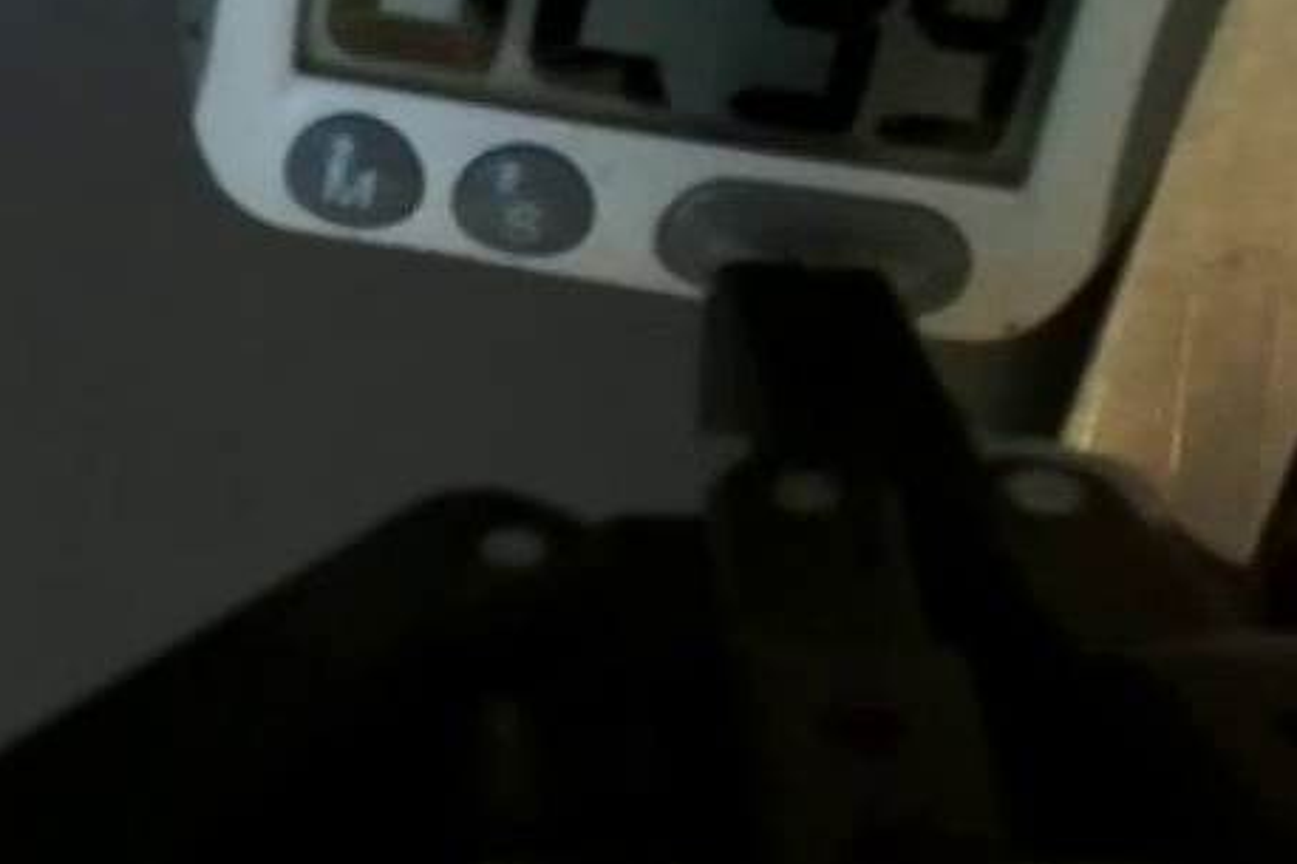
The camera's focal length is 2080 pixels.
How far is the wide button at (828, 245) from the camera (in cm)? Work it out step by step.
Actual size ≈ 2.7 cm
Endpoints: (659, 224), (968, 263)
Apparent size = sqrt((968 - 659)^2 + (263 - 224)^2) = 311 px
Distance from the camera = focal length * actual size / apparent size = 2080 * 2.7 / 311 = 18.1 cm
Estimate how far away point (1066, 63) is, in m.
0.170
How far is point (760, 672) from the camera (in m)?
0.101
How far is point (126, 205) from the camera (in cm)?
21.4
